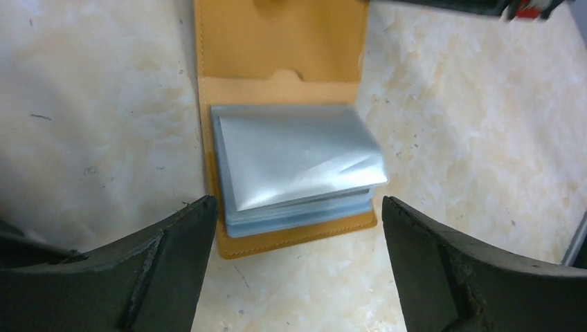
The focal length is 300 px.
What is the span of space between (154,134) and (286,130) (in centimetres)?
6.9

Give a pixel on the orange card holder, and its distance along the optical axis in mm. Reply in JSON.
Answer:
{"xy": [277, 41], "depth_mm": 172}

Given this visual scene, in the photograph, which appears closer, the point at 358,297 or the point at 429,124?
the point at 358,297

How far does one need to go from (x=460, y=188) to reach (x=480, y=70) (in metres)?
0.119

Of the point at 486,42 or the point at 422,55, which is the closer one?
the point at 422,55

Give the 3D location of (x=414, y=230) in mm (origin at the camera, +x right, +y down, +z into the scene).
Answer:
(42, 23, 107)

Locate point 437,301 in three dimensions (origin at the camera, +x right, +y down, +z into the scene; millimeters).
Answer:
(42, 41, 90)

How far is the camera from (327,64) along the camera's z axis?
0.187 meters

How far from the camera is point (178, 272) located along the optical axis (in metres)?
0.103

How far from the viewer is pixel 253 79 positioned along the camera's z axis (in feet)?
0.569

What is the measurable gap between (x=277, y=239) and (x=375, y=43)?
0.534ft

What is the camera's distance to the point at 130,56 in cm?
15.3

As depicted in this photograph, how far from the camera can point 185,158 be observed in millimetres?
160

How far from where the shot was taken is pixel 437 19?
26.2cm

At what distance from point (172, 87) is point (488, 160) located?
0.273 meters

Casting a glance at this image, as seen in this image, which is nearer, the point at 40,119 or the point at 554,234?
the point at 40,119

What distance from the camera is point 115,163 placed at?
14.6 centimetres

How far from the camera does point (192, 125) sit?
6.44 inches
